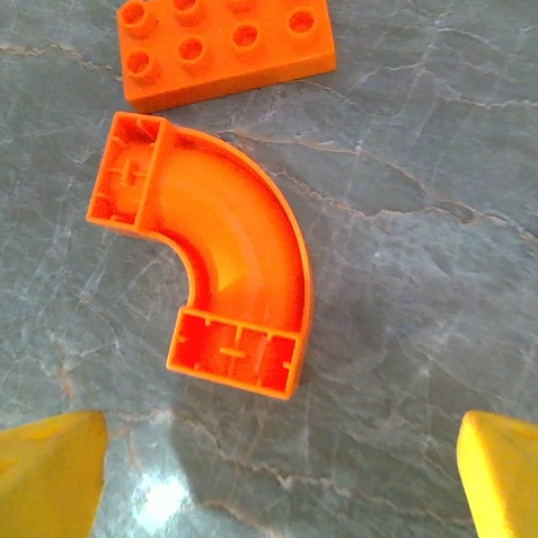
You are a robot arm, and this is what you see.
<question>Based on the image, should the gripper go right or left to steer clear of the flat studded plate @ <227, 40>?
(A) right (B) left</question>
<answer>(A)</answer>
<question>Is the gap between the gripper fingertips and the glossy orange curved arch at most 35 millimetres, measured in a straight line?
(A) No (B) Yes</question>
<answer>(A)</answer>
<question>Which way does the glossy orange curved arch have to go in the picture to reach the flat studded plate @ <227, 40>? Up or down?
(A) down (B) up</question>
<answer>(B)</answer>
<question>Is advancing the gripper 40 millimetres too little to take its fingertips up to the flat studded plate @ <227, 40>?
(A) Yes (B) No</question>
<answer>(A)</answer>
